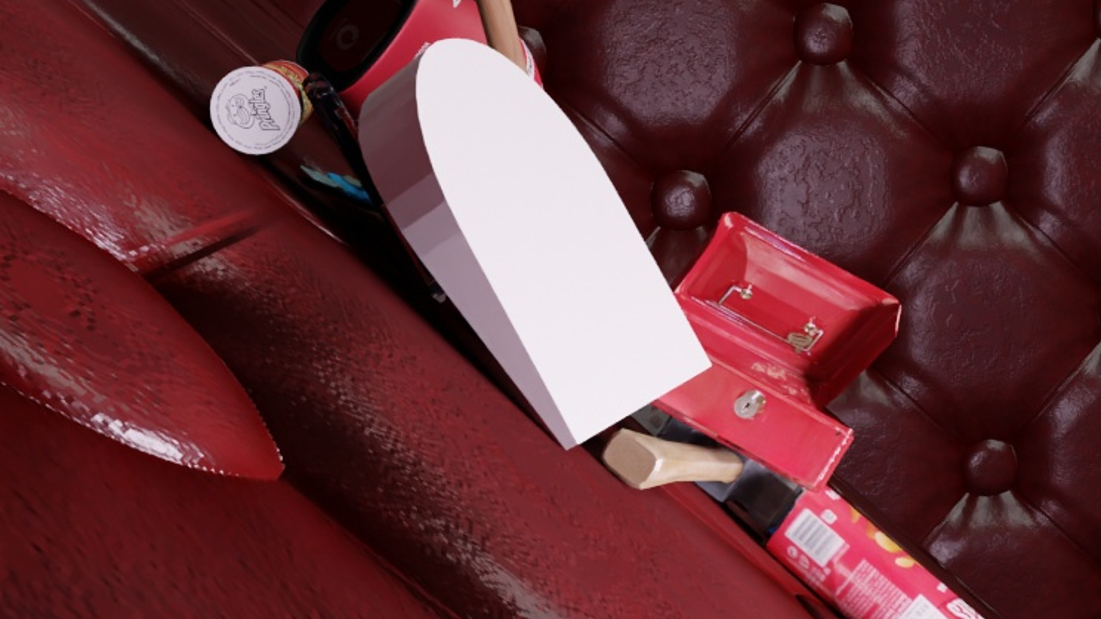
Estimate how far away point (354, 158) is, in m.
0.86
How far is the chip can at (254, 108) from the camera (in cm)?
91.1
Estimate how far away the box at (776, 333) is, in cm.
99.8
